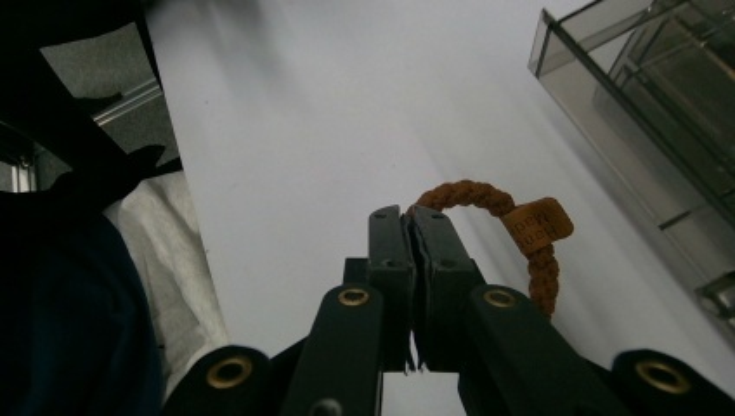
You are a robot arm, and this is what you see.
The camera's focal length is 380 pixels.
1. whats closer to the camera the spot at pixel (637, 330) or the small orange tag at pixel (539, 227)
the small orange tag at pixel (539, 227)
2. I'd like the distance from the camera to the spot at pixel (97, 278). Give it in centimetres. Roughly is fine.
34 cm
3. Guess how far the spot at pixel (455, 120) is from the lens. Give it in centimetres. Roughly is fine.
23 cm
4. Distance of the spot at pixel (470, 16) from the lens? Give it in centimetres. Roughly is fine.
26 cm
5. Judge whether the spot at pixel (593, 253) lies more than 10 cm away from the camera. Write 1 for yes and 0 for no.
1
